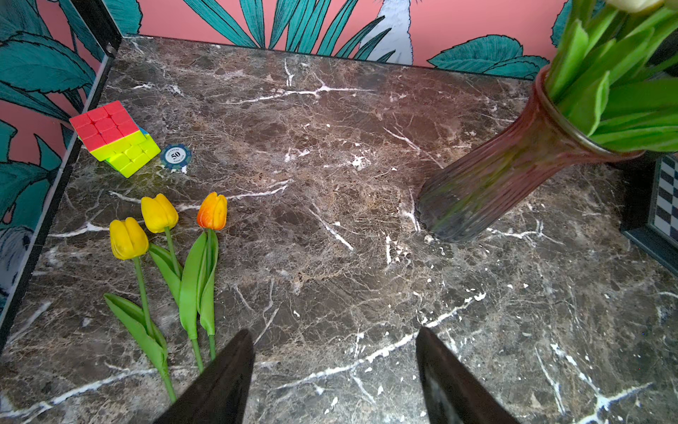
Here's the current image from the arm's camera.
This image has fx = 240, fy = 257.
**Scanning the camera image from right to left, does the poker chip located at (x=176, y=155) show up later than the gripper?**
yes

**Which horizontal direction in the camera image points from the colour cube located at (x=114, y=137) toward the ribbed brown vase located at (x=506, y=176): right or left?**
right

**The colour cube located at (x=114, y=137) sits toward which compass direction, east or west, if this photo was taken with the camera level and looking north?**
west

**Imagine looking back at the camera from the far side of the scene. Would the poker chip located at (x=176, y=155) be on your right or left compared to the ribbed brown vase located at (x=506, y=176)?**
right

